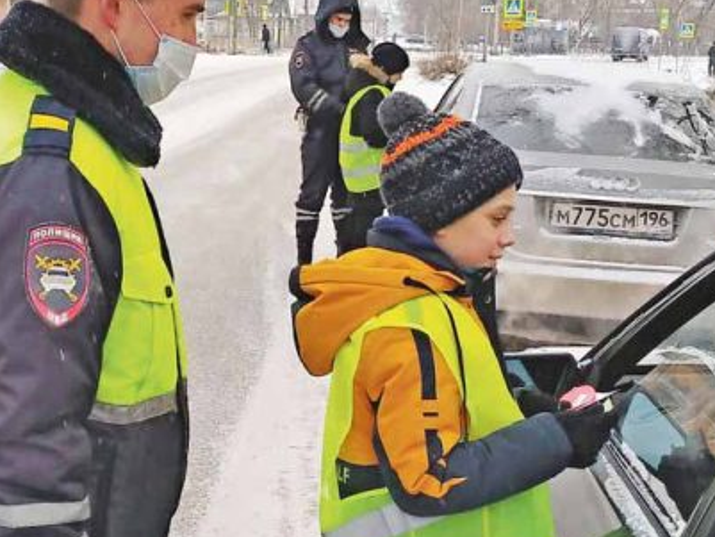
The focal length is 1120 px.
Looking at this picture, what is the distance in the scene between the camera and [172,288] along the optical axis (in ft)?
5.32

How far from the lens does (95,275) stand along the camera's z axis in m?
1.43

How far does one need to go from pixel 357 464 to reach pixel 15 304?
0.83 meters

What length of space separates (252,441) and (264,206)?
6.64 metres

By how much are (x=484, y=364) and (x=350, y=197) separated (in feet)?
17.1

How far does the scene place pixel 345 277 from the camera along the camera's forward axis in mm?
2010

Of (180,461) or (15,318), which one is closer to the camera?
(15,318)

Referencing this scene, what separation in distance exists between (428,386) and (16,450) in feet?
2.43

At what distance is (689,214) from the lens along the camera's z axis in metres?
5.69

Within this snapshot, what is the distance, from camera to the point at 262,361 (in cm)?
610

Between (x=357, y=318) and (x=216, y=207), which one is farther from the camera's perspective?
(x=216, y=207)

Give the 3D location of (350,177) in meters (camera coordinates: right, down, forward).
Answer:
(-0.05, -0.56, 6.84)

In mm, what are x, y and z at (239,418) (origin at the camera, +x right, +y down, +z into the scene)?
(-547, 695, 5166)

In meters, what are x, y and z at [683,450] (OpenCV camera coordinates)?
(0.65, 0.36, 2.29)

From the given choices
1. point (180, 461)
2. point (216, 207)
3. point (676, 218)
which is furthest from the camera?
point (216, 207)

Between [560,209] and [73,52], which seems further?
[560,209]

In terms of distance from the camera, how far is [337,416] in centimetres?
205

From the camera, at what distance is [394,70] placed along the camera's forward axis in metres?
6.83

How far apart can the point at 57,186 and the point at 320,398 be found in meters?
4.15

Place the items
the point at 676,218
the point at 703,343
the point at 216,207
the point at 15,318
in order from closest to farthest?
1. the point at 15,318
2. the point at 703,343
3. the point at 676,218
4. the point at 216,207

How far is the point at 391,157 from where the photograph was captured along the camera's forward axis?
2246 mm

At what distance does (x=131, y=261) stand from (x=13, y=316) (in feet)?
0.65

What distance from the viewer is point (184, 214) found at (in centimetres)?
1063
